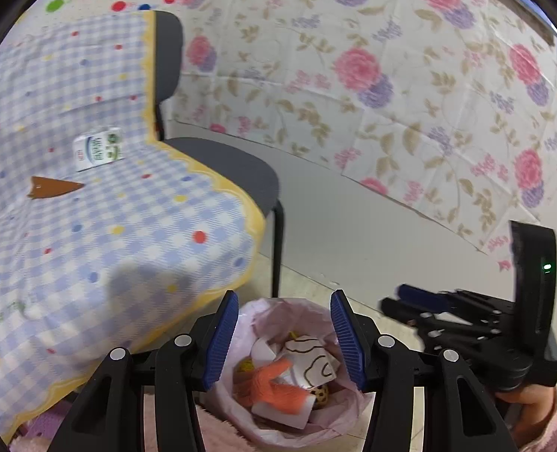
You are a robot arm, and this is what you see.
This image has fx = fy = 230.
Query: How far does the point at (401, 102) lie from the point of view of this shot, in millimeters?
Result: 409 mm.
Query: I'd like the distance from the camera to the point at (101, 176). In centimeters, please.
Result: 30.2 cm.
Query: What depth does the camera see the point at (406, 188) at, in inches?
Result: 19.8 in.
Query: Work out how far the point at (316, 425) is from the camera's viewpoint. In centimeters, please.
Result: 26.6 cm.
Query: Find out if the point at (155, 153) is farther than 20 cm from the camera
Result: Yep.
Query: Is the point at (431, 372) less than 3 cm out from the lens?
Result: Nope.
